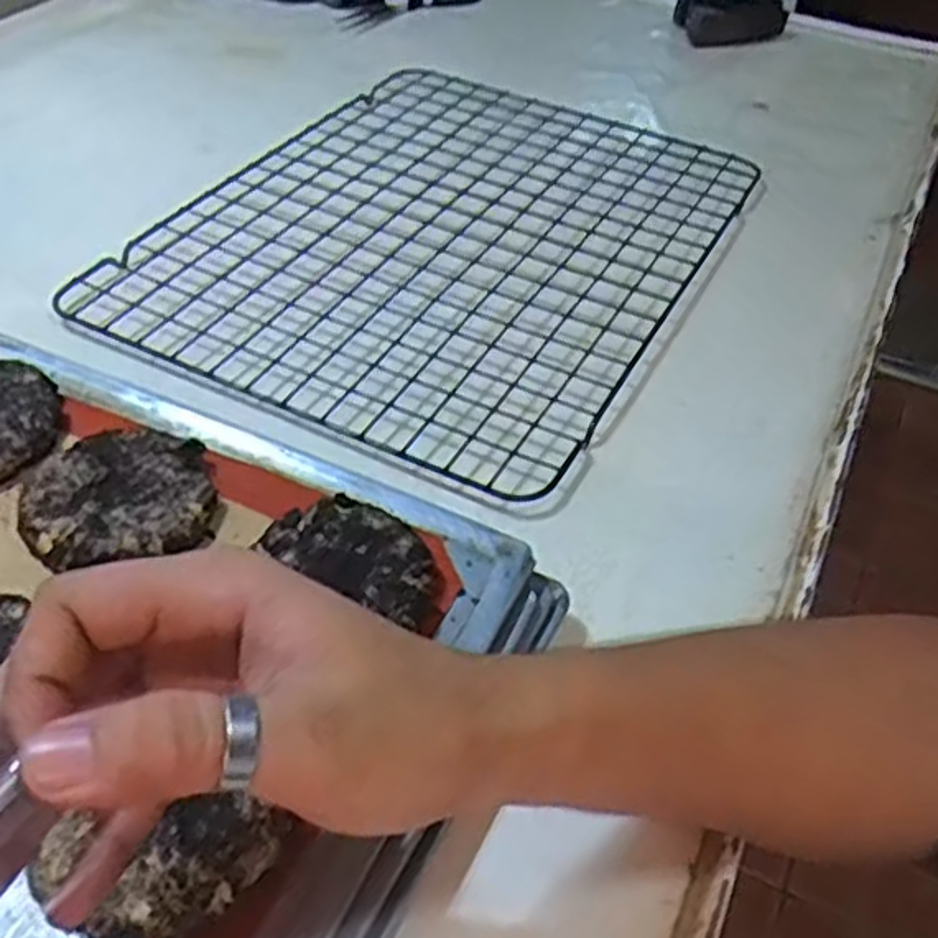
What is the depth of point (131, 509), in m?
0.404
